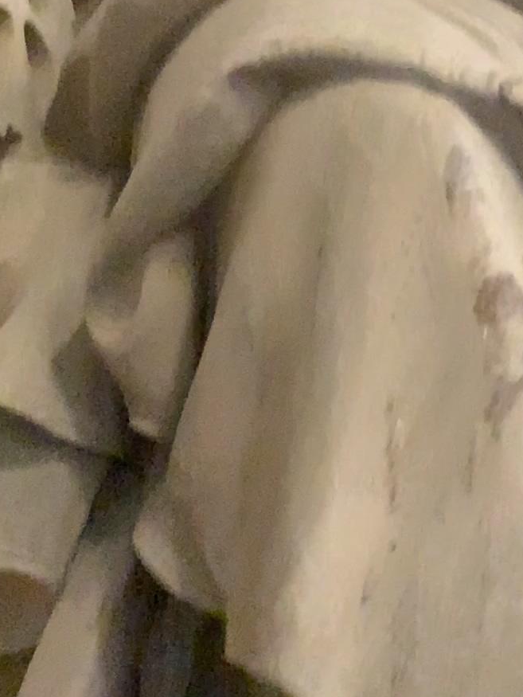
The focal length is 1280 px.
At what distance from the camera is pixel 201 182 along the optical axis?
1299 mm

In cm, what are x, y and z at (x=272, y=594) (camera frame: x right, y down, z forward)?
(1, 20, 106)

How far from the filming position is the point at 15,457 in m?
1.55

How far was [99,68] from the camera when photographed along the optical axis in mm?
1640

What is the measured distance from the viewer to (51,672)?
147 centimetres

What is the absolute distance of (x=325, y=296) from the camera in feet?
3.63

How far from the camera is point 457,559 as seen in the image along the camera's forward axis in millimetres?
991

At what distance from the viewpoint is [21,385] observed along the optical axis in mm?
1534

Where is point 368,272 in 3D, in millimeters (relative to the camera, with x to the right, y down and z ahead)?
(90, -64, 1087)

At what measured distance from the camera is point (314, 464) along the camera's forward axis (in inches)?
41.6

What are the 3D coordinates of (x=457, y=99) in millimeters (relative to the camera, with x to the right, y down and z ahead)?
(178, -226, 1142)

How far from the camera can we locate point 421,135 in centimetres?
111
